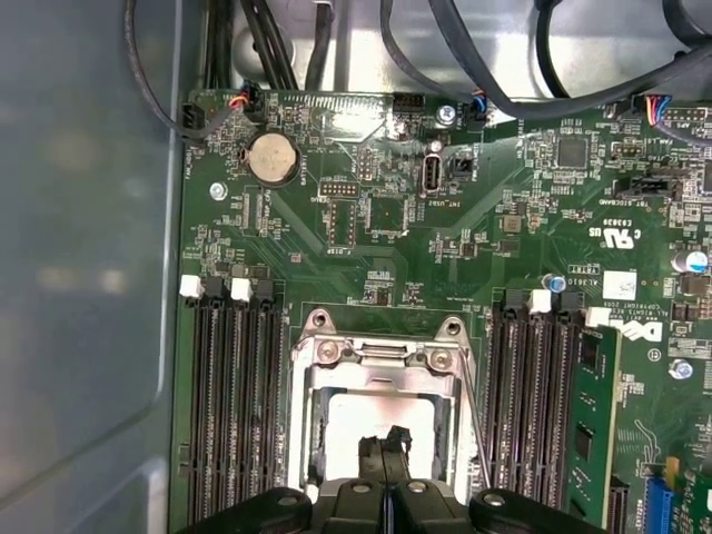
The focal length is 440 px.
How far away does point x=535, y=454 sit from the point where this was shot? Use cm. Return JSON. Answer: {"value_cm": 18.1}
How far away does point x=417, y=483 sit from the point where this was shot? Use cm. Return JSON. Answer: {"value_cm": 11.3}
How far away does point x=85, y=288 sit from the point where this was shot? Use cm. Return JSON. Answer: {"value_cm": 13.6}
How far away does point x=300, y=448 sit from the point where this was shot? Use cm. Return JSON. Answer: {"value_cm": 18.8}
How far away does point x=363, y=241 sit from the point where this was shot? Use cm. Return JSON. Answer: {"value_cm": 18.6}
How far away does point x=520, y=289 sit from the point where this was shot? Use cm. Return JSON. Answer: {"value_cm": 16.5}
